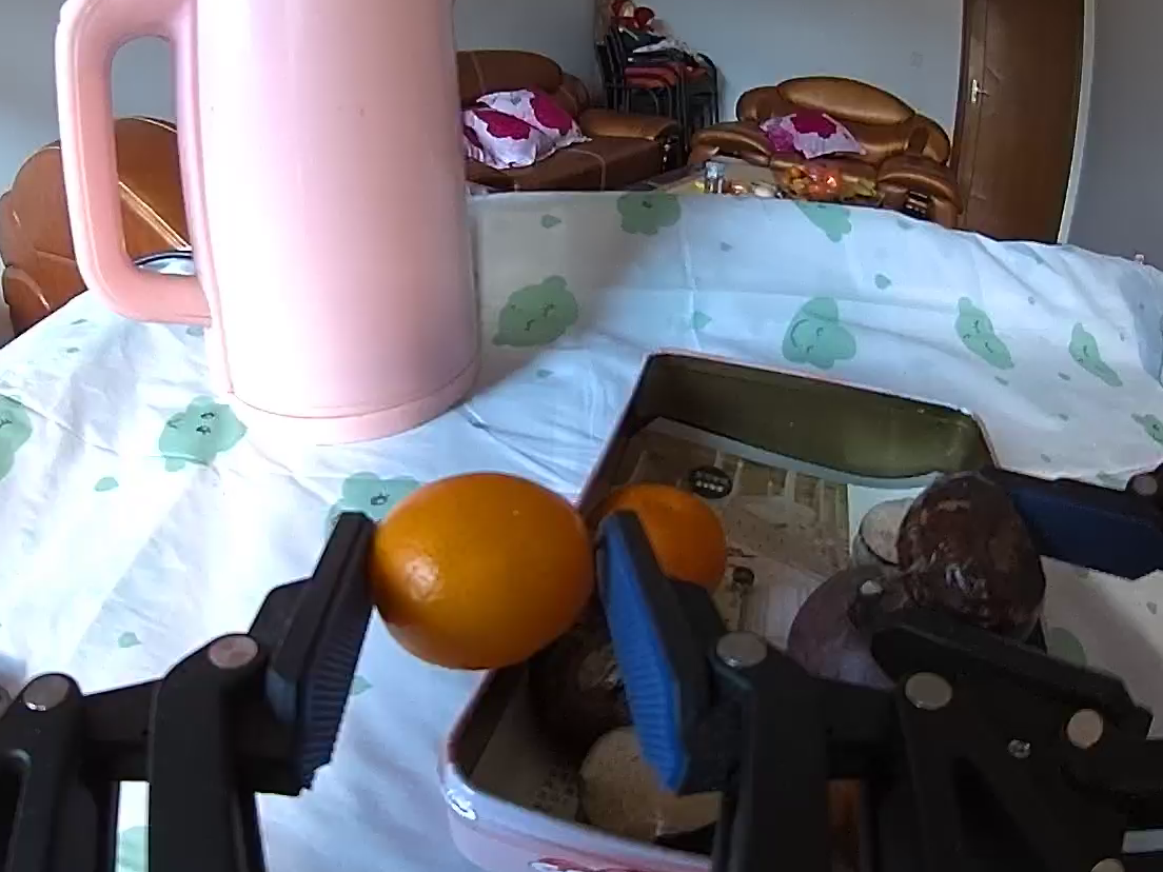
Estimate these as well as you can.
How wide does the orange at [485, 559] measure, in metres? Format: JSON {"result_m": 0.038}
